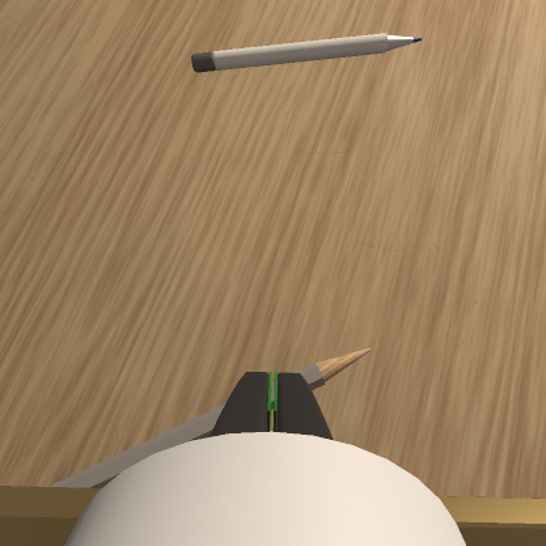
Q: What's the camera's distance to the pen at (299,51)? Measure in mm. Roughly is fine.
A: 183 millimeters
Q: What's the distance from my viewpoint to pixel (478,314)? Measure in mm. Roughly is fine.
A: 140 millimeters
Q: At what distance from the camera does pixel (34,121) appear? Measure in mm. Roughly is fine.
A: 188 millimeters
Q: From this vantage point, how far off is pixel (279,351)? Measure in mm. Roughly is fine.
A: 140 millimeters
